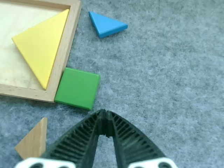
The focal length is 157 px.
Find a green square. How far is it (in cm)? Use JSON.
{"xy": [77, 88], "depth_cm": 15.1}
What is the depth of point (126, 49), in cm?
17.7
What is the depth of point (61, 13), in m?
0.177
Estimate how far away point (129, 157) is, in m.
0.077
